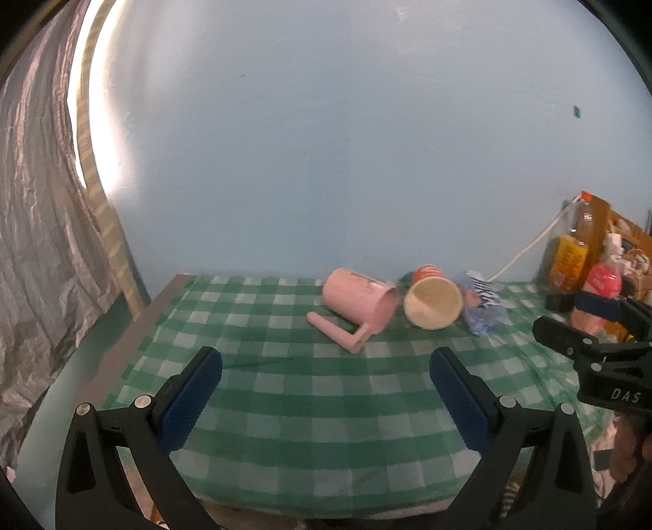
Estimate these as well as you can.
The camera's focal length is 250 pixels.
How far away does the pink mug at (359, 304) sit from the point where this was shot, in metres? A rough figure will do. That's 0.34m.
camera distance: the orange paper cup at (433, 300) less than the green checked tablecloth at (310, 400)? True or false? False
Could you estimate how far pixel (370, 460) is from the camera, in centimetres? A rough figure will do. Roughly 19cm.
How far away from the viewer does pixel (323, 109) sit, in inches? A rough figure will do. Depth: 14in.
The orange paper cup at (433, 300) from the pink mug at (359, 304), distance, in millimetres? 131mm
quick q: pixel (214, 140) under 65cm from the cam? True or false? True
